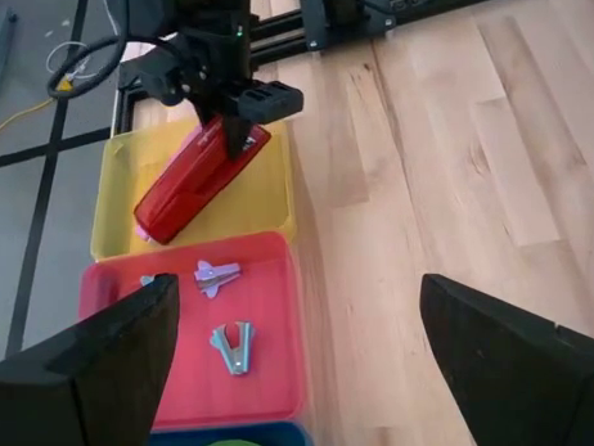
Question: How far left or right of the fingertips is the yellow bin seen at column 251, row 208?
1. left 3 centimetres 2. right 3 centimetres
Answer: 1

Question: Along the line the hand is pointing, how far ahead of the fingertips does the yellow bin lie?
1. 24 centimetres 2. 42 centimetres
Answer: 2

